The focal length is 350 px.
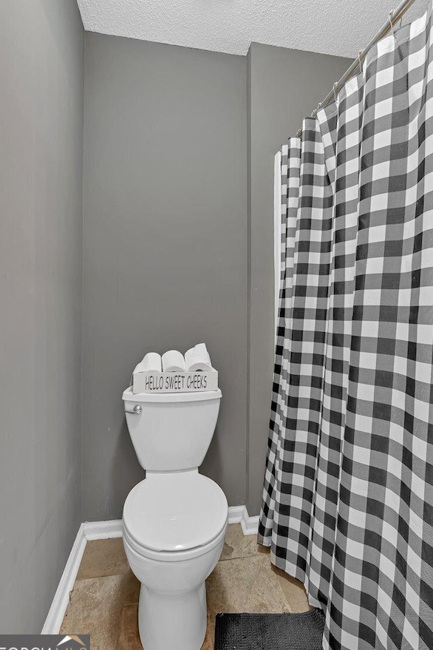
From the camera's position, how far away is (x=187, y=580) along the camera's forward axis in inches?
42.9

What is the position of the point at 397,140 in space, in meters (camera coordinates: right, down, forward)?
(0.51, -0.52, 0.97)

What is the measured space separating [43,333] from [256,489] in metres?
1.32

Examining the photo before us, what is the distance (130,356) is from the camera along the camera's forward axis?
1.78 m

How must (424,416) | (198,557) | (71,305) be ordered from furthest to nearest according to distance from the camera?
(71,305)
(198,557)
(424,416)

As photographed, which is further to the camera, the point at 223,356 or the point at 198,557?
the point at 223,356

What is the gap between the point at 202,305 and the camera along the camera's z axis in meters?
1.84

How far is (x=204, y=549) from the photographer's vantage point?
110 centimetres

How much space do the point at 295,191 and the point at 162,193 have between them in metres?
0.68

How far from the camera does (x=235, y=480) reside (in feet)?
6.23

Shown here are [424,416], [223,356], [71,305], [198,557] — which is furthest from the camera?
[223,356]

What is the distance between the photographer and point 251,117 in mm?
1778

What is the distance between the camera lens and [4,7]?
0.85 metres

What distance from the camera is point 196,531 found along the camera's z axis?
1146mm

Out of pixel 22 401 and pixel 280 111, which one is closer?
pixel 22 401

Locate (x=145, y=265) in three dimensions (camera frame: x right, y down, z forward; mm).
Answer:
(-362, -305, 1783)

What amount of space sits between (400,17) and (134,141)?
48.4 inches

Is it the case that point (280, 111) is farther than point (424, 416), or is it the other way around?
point (280, 111)

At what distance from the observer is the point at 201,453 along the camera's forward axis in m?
1.62

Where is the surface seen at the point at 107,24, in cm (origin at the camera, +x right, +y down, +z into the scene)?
(-52, -144, 166)

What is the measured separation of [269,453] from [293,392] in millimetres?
409

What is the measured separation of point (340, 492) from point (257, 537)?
0.87m

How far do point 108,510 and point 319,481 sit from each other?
43.2 inches
